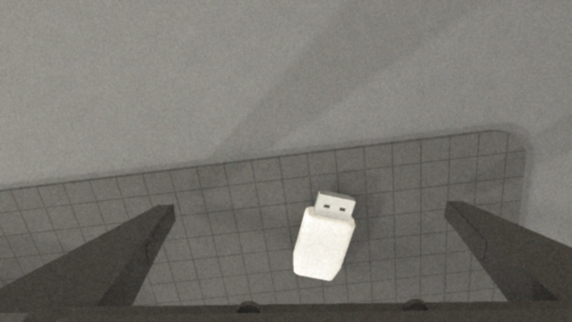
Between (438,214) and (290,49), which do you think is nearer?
(290,49)

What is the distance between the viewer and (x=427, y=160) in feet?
0.456

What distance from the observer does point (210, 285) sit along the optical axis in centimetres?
16.1

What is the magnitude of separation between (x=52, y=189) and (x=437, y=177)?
151 millimetres

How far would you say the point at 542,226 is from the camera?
0.152 meters

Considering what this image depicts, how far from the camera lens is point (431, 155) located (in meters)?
0.138

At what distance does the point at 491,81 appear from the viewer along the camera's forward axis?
131 millimetres

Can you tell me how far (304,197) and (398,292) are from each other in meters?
0.064

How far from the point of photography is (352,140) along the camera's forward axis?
0.456ft

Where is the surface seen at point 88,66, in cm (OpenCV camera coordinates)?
(-7.0, -3.3, 12.9)

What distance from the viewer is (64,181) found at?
0.476 feet

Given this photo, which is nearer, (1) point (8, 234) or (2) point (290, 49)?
(2) point (290, 49)

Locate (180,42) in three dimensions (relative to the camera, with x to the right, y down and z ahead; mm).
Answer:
(-36, -41, 126)

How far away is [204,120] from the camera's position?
13.6cm

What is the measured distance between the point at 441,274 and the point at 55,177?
16.5cm

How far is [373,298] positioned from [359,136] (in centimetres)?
7.6
